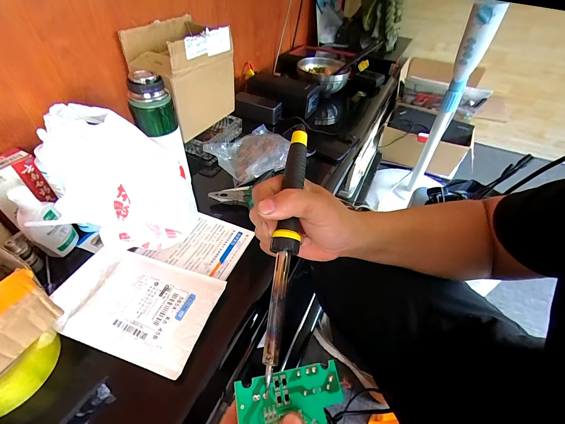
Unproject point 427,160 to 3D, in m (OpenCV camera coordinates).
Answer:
(0.539, -0.193, 1.022)

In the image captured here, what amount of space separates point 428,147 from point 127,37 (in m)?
0.943

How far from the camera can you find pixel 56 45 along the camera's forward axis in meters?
0.424

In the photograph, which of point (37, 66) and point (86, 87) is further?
point (86, 87)

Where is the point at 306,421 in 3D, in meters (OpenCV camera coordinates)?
(0.018, 0.152, 0.200)

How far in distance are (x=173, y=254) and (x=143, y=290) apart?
0.075m

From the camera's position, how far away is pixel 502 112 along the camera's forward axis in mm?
1291

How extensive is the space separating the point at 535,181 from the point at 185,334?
1.760m

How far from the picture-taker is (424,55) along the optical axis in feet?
4.455

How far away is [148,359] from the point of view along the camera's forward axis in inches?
12.45

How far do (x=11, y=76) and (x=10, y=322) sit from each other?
343 millimetres

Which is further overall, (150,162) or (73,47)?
(73,47)

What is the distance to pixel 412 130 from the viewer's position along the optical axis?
1183mm

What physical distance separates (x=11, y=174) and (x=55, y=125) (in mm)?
119

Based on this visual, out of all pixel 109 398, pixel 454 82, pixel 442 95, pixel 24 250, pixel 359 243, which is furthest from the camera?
pixel 442 95

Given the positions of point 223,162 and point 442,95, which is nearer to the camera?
point 223,162

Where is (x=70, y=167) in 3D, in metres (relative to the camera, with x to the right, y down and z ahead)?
(-0.284, -0.059, 0.366)

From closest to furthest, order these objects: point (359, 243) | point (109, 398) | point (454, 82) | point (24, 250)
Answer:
point (359, 243) → point (24, 250) → point (109, 398) → point (454, 82)

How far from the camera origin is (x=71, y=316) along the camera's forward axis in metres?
0.354

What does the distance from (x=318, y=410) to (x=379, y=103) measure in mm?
1070

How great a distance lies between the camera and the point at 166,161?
1.382 ft

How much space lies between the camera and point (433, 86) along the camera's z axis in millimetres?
1136

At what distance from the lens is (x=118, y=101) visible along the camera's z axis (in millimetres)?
528
